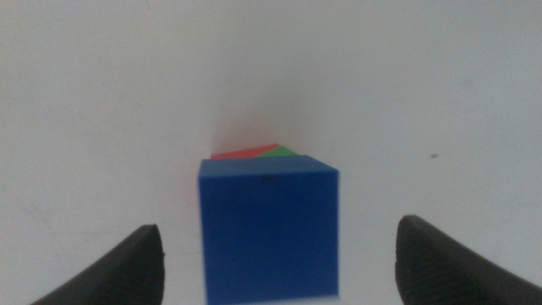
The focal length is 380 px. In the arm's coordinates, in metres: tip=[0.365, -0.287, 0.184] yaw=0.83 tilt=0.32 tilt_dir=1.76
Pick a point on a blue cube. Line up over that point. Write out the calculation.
Blue cube: pixel (269, 196)
Going straight down, the gripper lands at: (264, 221)
Offset right in the image ≈ 0.003 m
Offset up in the image ≈ 0.011 m
Image right, in the arm's axes = (cos(yaw), sin(yaw)) = (cos(0.83), sin(0.83)) = (0.675, 0.738)
Image up, in the arm's axes = (-sin(yaw), cos(yaw)) = (-0.738, 0.675)
Move = offset right * image right + offset up * image up = 0.003 * (0.675, 0.738) + 0.011 * (-0.738, 0.675) = (-0.006, 0.010) m
Goal = tip + move = (0.365, -0.287) + (-0.006, 0.010) = (0.359, -0.277) m
Length of the move = sqrt((-0.006)^2 + 0.010^2) = 0.012 m
Lined up before the move (within 0.02 m)? 0.012 < 0.02, so yes
